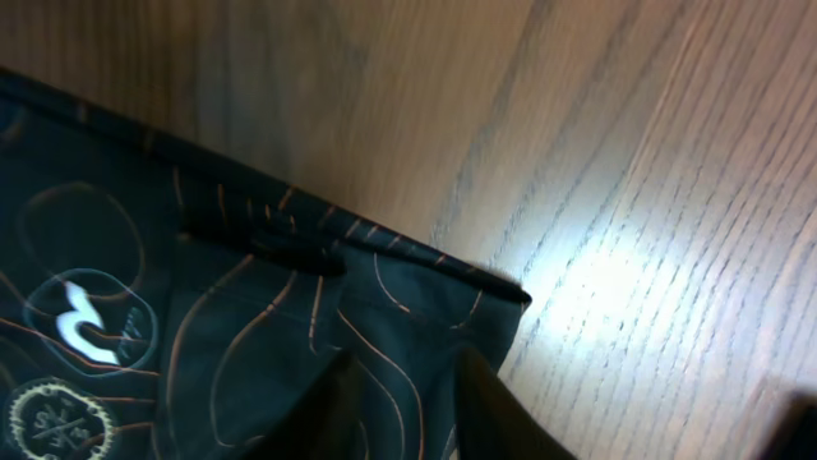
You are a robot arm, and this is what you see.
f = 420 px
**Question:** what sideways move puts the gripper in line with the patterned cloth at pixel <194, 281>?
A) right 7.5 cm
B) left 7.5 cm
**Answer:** B

